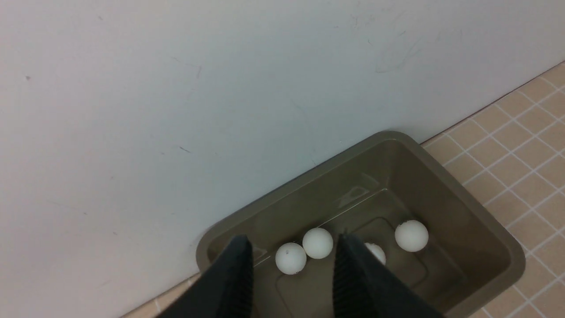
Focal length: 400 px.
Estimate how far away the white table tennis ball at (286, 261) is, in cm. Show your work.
Physical span: about 4.0 cm
Endpoints: (279, 269), (301, 247)
Apparent span = sqrt((301 - 279)^2 + (269 - 247)^2) = 31 px
Distance from the camera = focal length * physical span / apparent span = 400 * 4.0 / 31 = 51.6 cm
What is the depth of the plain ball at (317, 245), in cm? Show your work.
Physical span: about 3.9 cm
Endpoints: (317, 228), (317, 259)
Apparent span = 259 - 228 = 31 px
Distance from the camera = focal length * physical span / apparent span = 400 * 3.9 / 31 = 50.3 cm
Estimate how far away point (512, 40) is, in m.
0.54
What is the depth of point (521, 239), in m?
0.51
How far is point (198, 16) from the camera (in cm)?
28.8
